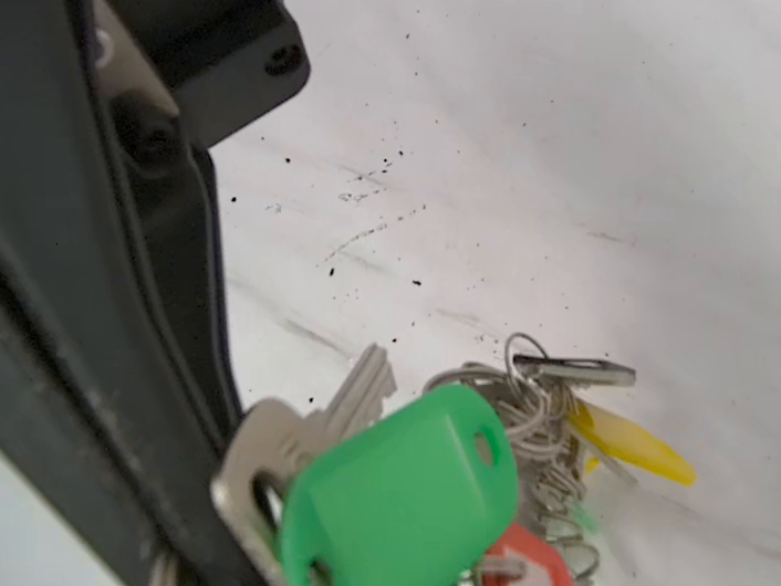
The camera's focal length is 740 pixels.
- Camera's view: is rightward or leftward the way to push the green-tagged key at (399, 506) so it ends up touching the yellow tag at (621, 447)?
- Rightward
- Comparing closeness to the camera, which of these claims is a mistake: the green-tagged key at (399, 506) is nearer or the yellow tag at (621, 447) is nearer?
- The yellow tag is nearer
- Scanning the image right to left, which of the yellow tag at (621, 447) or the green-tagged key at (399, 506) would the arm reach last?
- The green-tagged key
